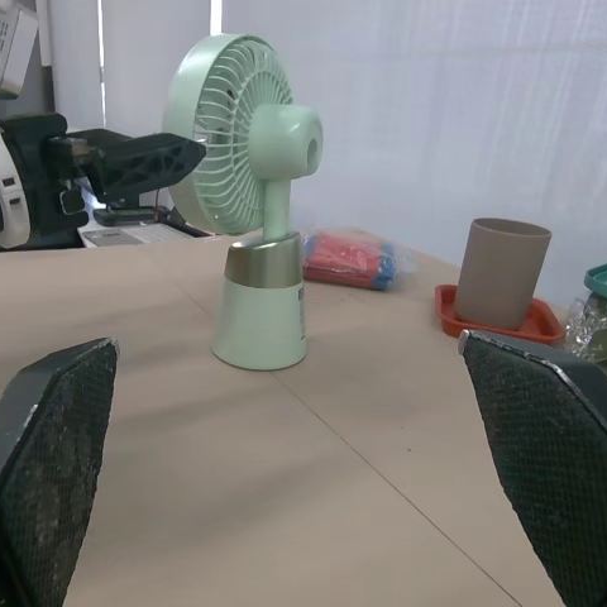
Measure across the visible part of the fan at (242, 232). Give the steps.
Physical span ≈ 23.8 cm
Opposite edges: (242, 36), (242, 367)
Span in pixels = 367 - 36 = 331 px
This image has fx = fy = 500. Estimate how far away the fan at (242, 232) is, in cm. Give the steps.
Depth = focal length × physical span / span in pixels = 500 × 23.8 / 331 = 36.0 cm
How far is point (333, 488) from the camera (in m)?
0.279
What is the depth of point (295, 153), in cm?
34.2
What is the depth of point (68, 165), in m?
0.250
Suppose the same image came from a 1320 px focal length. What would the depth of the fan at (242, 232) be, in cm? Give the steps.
Depth = focal length × physical span / span in pixels = 1320 × 23.8 / 331 = 94.9 cm
